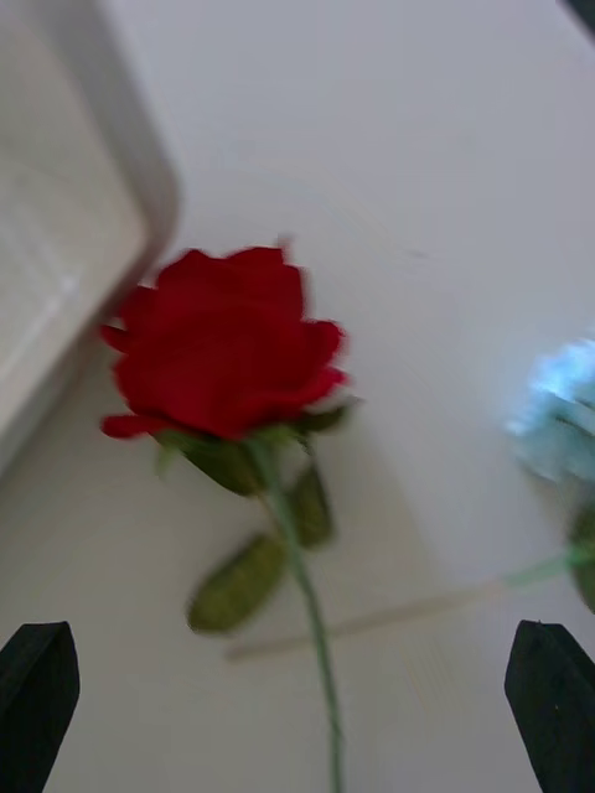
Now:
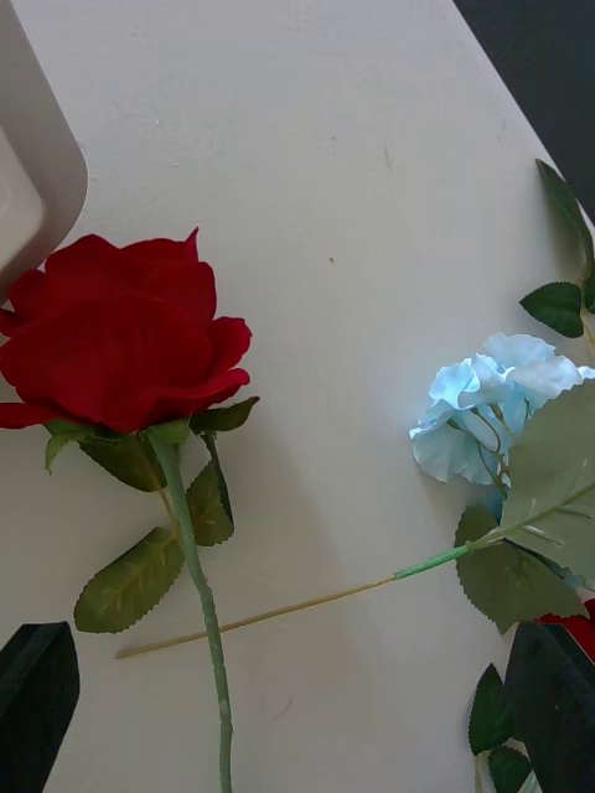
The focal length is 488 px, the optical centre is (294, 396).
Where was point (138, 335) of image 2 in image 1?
[243, 343]
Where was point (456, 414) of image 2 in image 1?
[566, 407]
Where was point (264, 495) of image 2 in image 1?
[363, 498]
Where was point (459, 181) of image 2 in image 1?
[554, 158]
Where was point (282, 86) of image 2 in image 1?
[362, 83]
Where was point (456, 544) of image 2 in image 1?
[569, 548]
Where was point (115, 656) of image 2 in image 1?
[225, 657]
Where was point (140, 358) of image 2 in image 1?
[245, 366]
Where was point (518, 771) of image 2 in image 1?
out of view
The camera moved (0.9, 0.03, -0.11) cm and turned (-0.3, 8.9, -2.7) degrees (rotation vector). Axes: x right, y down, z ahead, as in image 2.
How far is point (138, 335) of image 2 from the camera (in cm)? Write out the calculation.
Match in image 1: (243, 343)
Lens distortion: small
Without the rotation = (243, 343) rotated by (0.3, -8.9, 2.7) degrees = (167, 335)
Disparity in x = 167 - 138 = 29 px
Pixels from centre = 167 - 294 = -127 px
Depth = (focal length * move right - pixels from centre * move ahead) / disparity = (488 * 0.9 - (-127) * (-0.11)) / 29 = (439.2 - 13.97) / 29 = 425.23 / 29 = 14.7 cm
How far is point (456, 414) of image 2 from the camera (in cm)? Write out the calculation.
Match in image 1: (566, 407)
Lens distortion: small
Without the rotation = (566, 407) rotated by (0.3, -8.9, 2.7) degrees = (473, 414)
Disparity in x = 473 - 456 = 17 px
Pixels from centre = 473 - 294 = 179 px
Depth = (focal length * move right - pixels from centre * move ahead) / disparity = (488 * 0.9 - 179 * (-0.11)) / 17 = (439.2 - (-19.69)) / 17 = 458.89 / 17 = 27.0 cm
